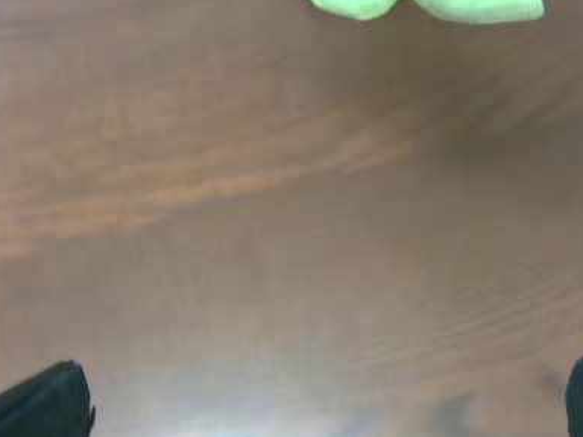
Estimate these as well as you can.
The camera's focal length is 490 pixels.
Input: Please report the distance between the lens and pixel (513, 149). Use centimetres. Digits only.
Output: 36.5
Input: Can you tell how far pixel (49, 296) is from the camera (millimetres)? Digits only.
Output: 396
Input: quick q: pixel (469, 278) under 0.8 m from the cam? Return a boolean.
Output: True
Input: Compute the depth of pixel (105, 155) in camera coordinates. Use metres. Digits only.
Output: 0.417
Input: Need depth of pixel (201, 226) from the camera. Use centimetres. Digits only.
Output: 39.0
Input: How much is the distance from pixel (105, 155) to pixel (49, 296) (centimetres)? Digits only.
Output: 12.1
